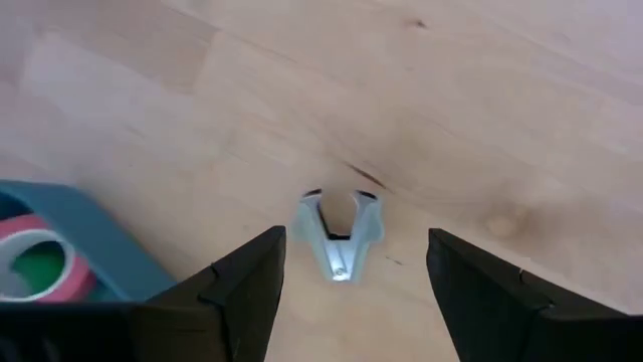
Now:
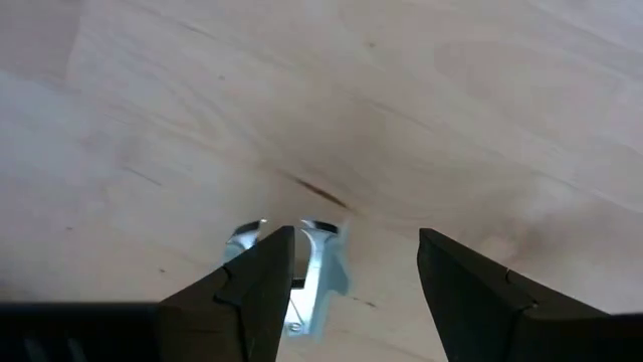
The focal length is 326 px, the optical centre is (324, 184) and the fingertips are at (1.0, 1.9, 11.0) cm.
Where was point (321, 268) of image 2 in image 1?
[363, 225]
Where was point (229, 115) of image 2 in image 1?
[305, 117]
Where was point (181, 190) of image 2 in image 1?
[265, 167]
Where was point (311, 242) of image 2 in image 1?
[357, 205]
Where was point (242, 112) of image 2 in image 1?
[315, 116]
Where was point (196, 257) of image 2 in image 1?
[271, 216]
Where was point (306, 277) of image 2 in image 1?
[352, 231]
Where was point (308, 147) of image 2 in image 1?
[359, 141]
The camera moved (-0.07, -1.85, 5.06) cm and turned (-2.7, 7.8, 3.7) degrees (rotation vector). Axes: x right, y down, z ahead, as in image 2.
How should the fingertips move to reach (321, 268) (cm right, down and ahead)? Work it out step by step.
In image 1: (363, 225)
Lens distortion: small
Without the rotation = (363, 225) rotated by (2.7, -7.8, -3.7) degrees = (320, 208)
Shift in y = 208 - 268 = -60 px
Pixels from centre = 208 - 184 = 24 px
Depth = (focal length * move down - pixels from centre * move ahead) / shift = (326 * (-1.85) - 24 * 5.06) / (-60) = (-603.1 - 121.44) / (-60) = -724.54 / (-60) = 12.1 cm
Right of the camera = (x - centre x) * depth / focal length = (321 - 324) * 12.1 / 326 = -0.1 cm
Down from the camera = (y - centre y) * depth / focal length = (268 - 184) * 12.1 / 326 = 3.1 cm
From the fingertips = (right, down, depth) - fingertips = (-0.1, 3.1, 12.1) - (1.0, 1.9, 11.0) = (-1.1, 1.2, 1.1) cm
If I closed now, would that point be between the fingertips? maybe
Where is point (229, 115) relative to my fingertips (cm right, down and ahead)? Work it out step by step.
In image 1: (305, 117)
Lens distortion: small
Without the rotation = (305, 117) rotated by (2.7, -7.8, -3.7) degrees = (254, 102)
Shift in x = 254 - 229 = 25 px
Pixels from centre = 254 - 324 = -70 px
Depth = (focal length * move right - pixels from centre * move ahead) / shift = (326 * (-0.07) - (-70) * 5.06) / 25 = (-22.82 - (-354.2)) / 25 = 331.38 / 25 = 13.3 cm
Right of the camera = (x - centre x) * depth / focal length = (229 - 324) * 13.3 / 326 = -3.9 cm
Down from the camera = (y - centre y) * depth / focal length = (115 - 184) * 13.3 / 326 = -2.8 cm
From the fingertips = (right, down, depth) - fingertips = (-3.9, -2.8, 13.3) - (1.0, 1.9, 11.0) = (-4.9, -4.7, 2.3) cm
If I closed now, would that point be between the fingertips? no
